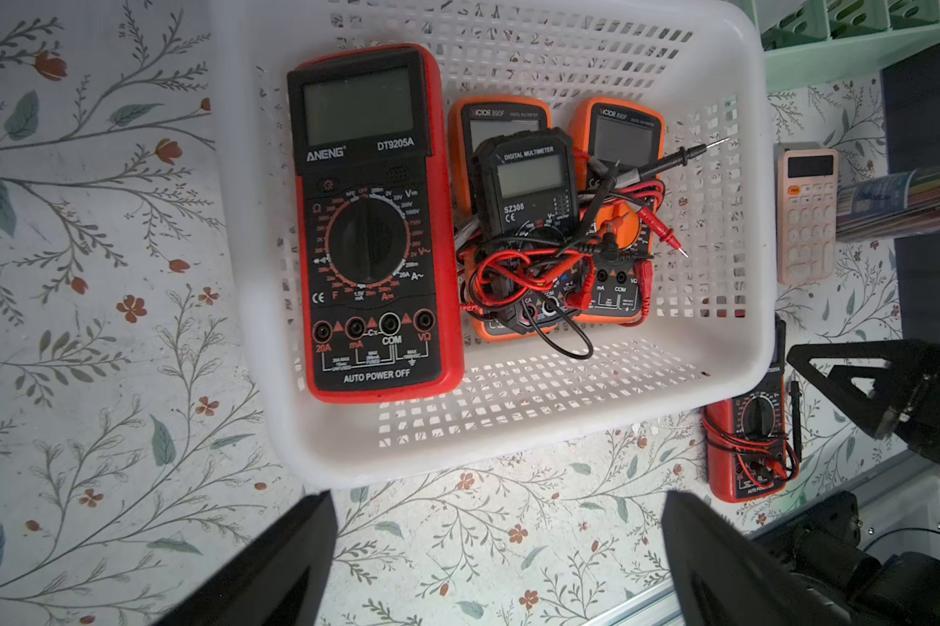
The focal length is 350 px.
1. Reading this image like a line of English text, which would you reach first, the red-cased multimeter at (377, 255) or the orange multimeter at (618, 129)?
the red-cased multimeter
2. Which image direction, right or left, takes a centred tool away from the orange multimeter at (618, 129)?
left
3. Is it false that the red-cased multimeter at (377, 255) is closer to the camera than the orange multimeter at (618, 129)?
no
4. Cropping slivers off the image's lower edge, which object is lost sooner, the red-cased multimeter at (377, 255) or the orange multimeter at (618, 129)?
the red-cased multimeter
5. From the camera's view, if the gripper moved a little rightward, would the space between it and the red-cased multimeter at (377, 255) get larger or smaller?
larger
